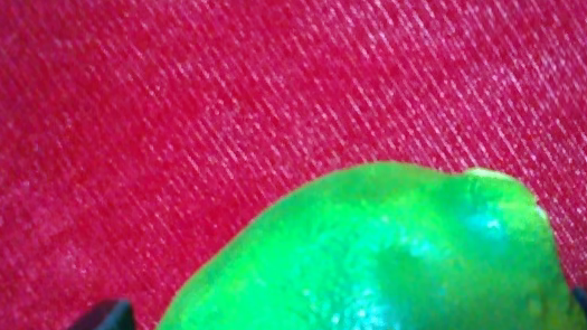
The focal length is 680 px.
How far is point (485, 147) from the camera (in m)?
0.14
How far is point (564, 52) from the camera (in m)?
0.13
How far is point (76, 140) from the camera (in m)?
0.15
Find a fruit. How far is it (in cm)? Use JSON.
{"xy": [369, 305], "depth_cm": 8.0}
